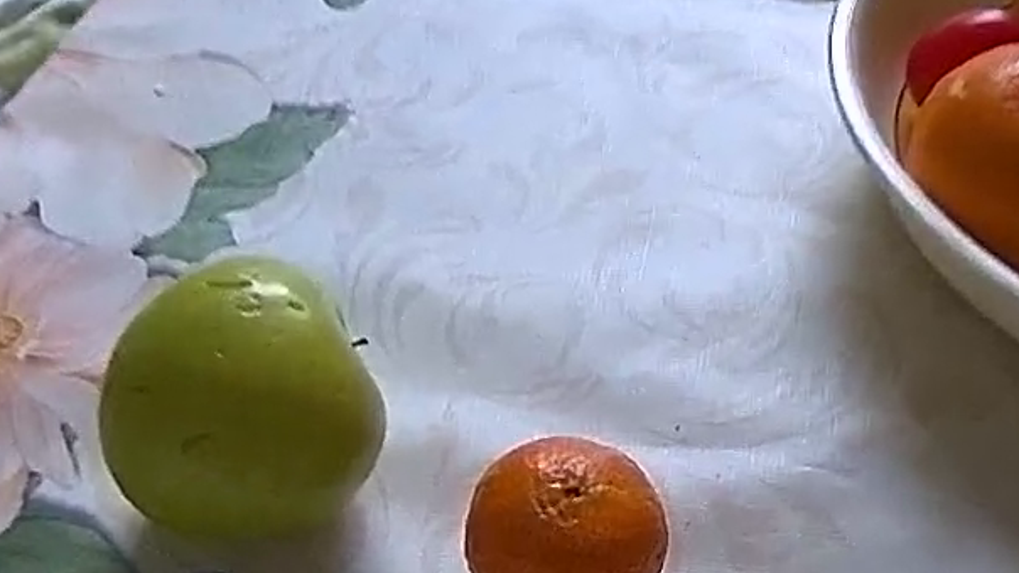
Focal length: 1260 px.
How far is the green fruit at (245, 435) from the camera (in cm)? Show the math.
Physical span ≈ 4.9 cm
Endpoints: (170, 287), (295, 532)
Span in pixels = √((295 − 170)² + (532 − 287)²) = 275 px
Depth = focal length × physical span / span in pixels = 1260 × 4.9 / 275 = 22.5 cm
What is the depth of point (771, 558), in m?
0.234
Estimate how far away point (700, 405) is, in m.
0.259
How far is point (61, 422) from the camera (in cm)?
25.2
